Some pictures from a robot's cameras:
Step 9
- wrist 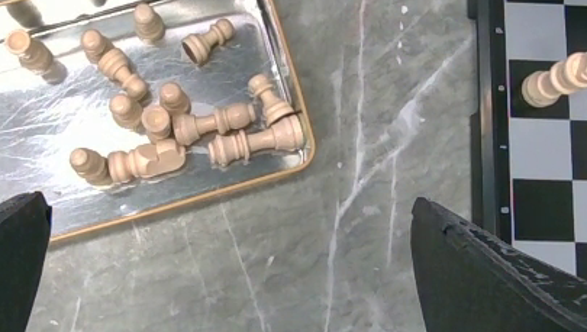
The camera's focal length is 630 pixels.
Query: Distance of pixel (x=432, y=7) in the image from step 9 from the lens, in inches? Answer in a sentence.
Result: Along the camera's viewing axis, pixel (x=432, y=7) in the image from step 9 is 13.9 in out.
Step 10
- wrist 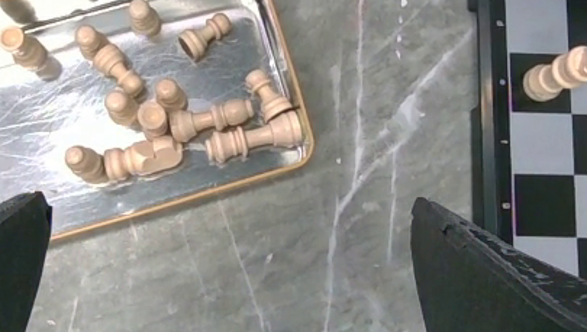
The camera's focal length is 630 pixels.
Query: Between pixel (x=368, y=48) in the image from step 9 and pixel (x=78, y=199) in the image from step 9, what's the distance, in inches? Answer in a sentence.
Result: The vector from pixel (x=368, y=48) in the image from step 9 to pixel (x=78, y=199) in the image from step 9 has a length of 6.9 in.
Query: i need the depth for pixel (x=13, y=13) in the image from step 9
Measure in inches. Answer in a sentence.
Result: Pixel (x=13, y=13) in the image from step 9 sits 11.6 in from the camera.
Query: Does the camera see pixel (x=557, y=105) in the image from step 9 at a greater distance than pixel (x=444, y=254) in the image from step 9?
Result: Yes
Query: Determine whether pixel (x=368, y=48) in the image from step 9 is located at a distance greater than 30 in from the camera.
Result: No
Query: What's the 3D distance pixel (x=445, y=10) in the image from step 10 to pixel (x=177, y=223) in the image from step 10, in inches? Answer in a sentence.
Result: The 3D distance between pixel (x=445, y=10) in the image from step 10 and pixel (x=177, y=223) in the image from step 10 comes to 7.3 in.
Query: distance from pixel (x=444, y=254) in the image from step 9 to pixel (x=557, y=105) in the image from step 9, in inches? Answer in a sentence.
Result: The Euclidean distance from pixel (x=444, y=254) in the image from step 9 to pixel (x=557, y=105) in the image from step 9 measures 9.4 in.
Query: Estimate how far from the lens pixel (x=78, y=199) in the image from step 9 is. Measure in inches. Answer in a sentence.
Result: Seen from the camera, pixel (x=78, y=199) in the image from step 9 lies at a depth of 12.7 in.
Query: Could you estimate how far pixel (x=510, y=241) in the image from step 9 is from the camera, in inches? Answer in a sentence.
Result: Pixel (x=510, y=241) in the image from step 9 lies at roughly 12.8 in from the camera.
